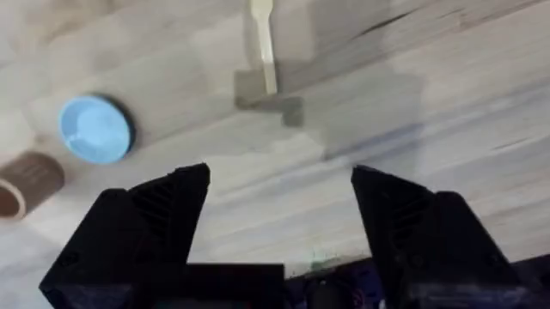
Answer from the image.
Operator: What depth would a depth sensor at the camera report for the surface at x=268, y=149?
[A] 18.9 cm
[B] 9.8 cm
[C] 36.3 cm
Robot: [C] 36.3 cm
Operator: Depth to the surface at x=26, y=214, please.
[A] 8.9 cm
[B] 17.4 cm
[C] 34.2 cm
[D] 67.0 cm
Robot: [C] 34.2 cm
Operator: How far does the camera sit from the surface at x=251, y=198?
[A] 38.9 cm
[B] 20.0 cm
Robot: [A] 38.9 cm
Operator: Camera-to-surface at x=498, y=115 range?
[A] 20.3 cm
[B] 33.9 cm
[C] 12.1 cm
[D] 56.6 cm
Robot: [B] 33.9 cm
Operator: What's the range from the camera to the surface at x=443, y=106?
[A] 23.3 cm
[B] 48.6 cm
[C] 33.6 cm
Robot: [C] 33.6 cm
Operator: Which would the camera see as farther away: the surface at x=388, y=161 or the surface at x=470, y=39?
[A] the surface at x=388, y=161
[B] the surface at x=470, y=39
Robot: [A] the surface at x=388, y=161
